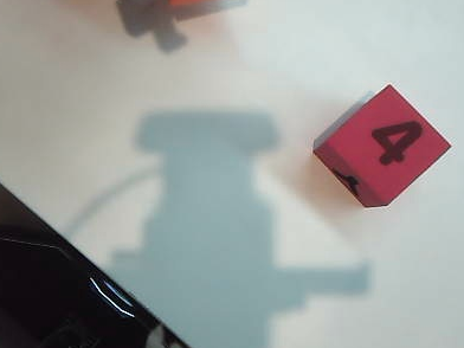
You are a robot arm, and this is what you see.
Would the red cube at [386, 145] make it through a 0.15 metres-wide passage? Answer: Yep
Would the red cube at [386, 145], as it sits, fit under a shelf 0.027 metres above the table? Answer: Nope
